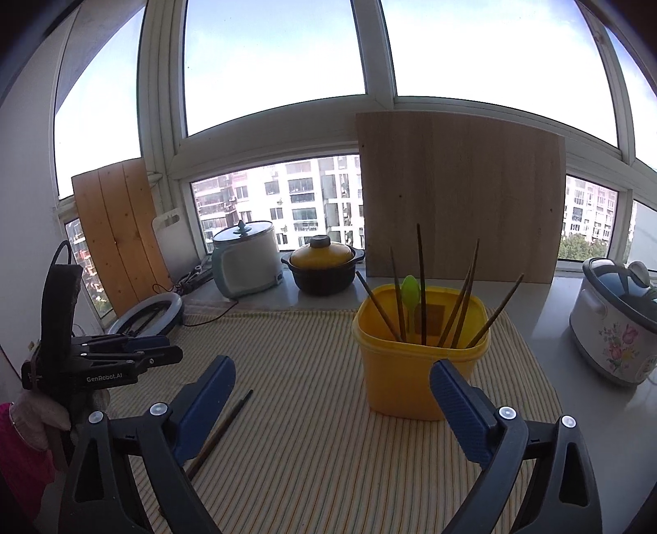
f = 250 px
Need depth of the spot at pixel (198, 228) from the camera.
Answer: 0.814 meters
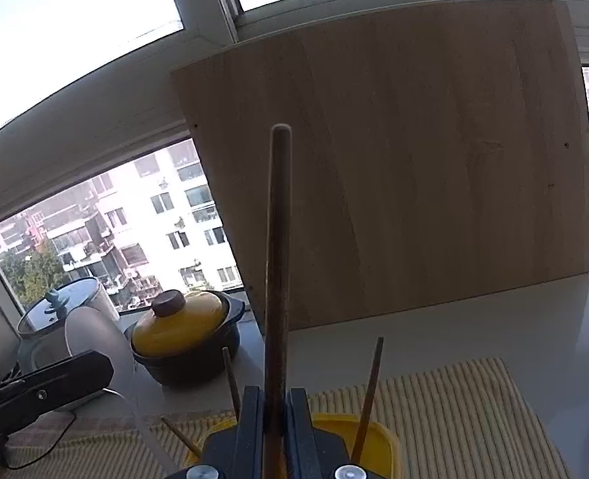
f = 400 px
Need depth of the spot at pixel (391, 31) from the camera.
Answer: 0.434 meters
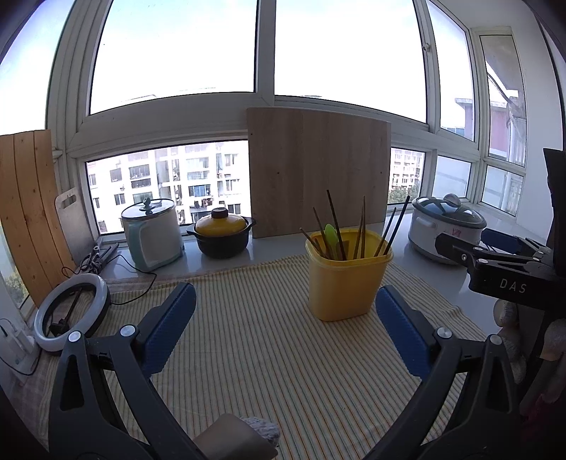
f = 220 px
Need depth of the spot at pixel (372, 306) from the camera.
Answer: 0.401 meters
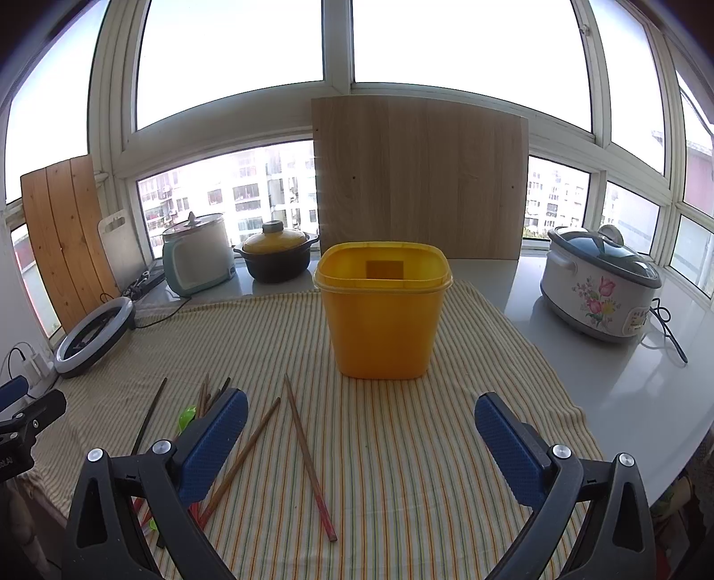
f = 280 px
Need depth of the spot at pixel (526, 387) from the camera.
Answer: 0.302 meters
